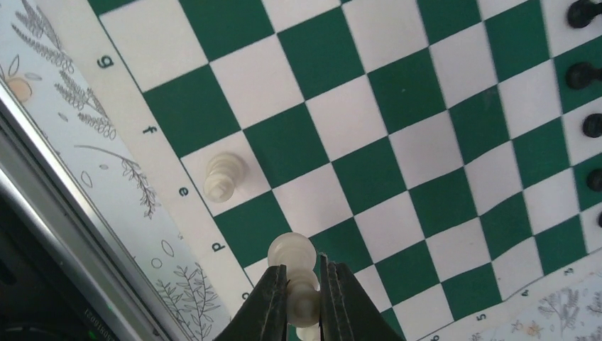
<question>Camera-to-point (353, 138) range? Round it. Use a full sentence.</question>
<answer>Point (353, 138) has a depth from the camera of 7 inches.</answer>
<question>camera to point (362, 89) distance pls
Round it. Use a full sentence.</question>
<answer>Point (362, 89) is at a depth of 7 inches.</answer>
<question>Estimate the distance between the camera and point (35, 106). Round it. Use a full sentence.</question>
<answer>The camera depth at point (35, 106) is 6 inches.</answer>
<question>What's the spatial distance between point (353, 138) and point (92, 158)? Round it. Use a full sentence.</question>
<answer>Point (353, 138) and point (92, 158) are 5 inches apart.</answer>
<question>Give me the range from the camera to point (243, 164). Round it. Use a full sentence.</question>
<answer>The z-distance from the camera to point (243, 164) is 7 inches.</answer>
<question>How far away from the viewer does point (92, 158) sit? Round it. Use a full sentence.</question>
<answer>Measured from the camera, point (92, 158) is 6 inches away.</answer>
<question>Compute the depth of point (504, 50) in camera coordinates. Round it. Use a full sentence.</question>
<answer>From the lens, point (504, 50) is about 7 inches away.</answer>
